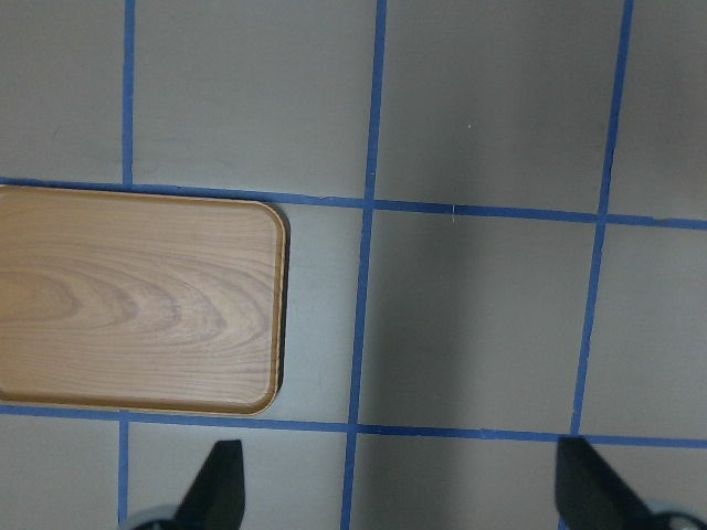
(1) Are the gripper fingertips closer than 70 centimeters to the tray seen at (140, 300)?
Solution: Yes
